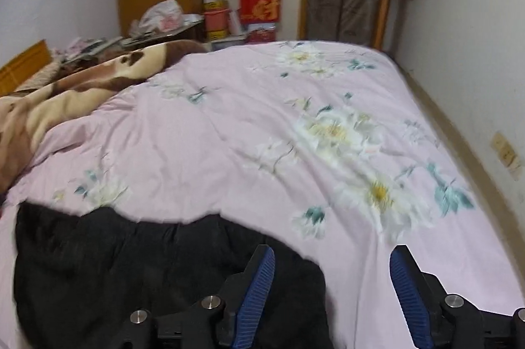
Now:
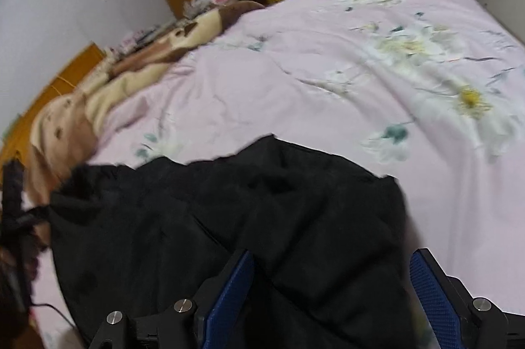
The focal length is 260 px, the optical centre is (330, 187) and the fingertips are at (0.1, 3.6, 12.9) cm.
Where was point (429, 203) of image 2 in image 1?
[340, 273]
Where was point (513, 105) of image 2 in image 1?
[414, 199]
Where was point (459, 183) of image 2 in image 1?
[364, 261]
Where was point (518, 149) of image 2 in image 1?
[412, 236]
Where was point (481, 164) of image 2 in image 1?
[381, 246]
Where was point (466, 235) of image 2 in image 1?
[368, 300]
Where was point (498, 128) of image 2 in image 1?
[397, 220]
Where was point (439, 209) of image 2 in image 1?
[347, 279]
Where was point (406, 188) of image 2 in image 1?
[323, 262]
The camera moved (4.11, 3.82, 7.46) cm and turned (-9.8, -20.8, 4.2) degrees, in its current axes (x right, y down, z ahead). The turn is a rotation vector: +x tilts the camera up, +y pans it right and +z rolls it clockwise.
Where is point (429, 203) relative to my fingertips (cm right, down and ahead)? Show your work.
Match in image 1: (340, 273)
Lens distortion: too large to triangulate
Depth by eye: about 24.1 cm
Right of the camera: about 9.7 cm
Down from the camera: about 1.6 cm
Offset = (right, down, depth) - fingertips = (9.7, 1.6, 24.1) - (0.1, 3.6, 12.9) = (9.6, -2.0, 11.2) cm
Is that point where the fingertips would close? no
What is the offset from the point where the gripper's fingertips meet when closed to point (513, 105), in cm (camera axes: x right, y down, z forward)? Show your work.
Match in image 1: (414, 199)
Lens distortion: too large to triangulate
Depth by eye: about 23.0 cm
Right of the camera: about 20.8 cm
Down from the camera: about -9.2 cm
Offset = (right, down, depth) - fingertips = (20.8, -9.2, 23.0) - (0.1, 3.6, 12.9) = (20.7, -12.8, 10.1) cm
Is that point where the fingertips would close? no
